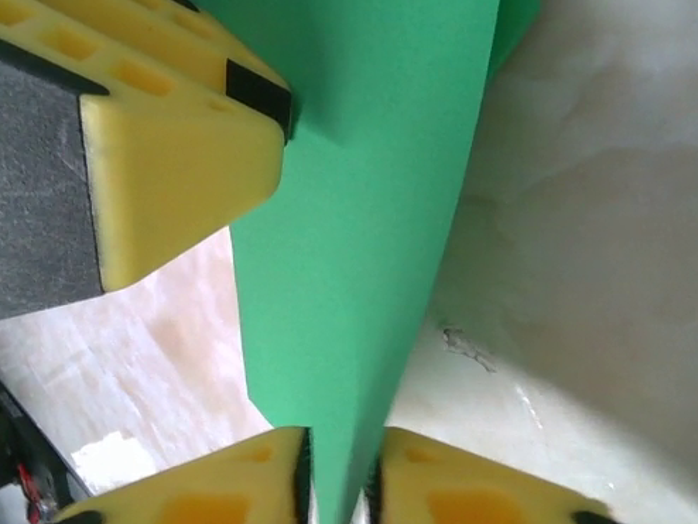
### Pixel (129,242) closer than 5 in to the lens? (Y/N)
Y

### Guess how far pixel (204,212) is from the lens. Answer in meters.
0.099 m

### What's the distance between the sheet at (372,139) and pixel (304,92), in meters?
0.022 m

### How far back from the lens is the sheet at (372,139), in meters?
0.109 m

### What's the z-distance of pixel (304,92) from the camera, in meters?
0.119 m

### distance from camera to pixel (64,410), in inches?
13.8 in

